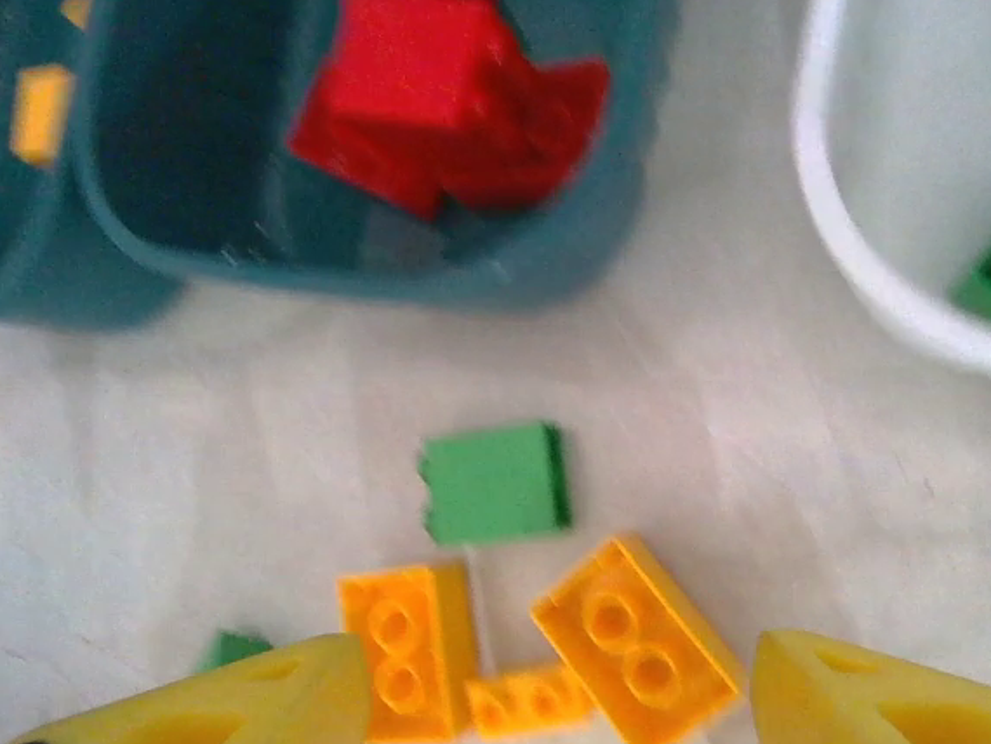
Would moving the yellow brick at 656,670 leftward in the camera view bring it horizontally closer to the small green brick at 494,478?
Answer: yes
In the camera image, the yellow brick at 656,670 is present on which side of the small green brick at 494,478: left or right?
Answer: right
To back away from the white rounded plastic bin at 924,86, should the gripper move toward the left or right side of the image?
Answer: left
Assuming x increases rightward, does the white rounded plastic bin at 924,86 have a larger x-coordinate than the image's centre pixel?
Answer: yes
